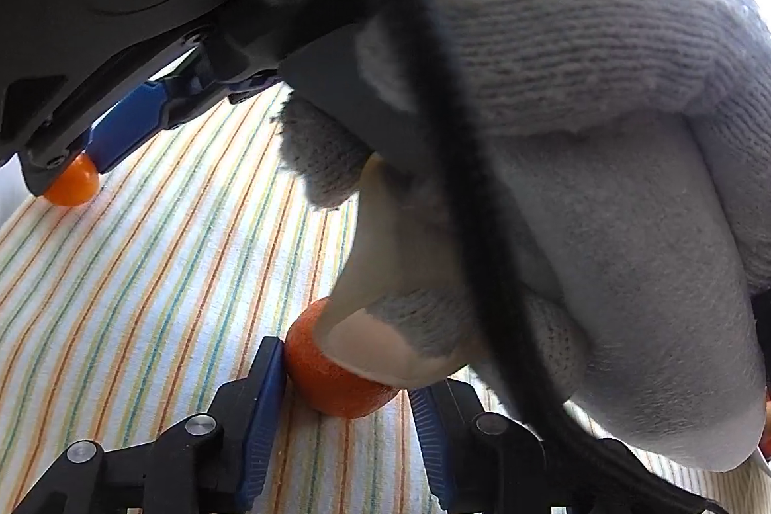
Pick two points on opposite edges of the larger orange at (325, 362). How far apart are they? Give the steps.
Physical size ≈ 3.5 cm
Edges: (294, 322), (368, 415)
Size in pixels = √((368 − 294)² + (415 − 322)²) = 119 px
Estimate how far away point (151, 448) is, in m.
0.07
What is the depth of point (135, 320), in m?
0.12
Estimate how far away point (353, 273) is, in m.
0.07
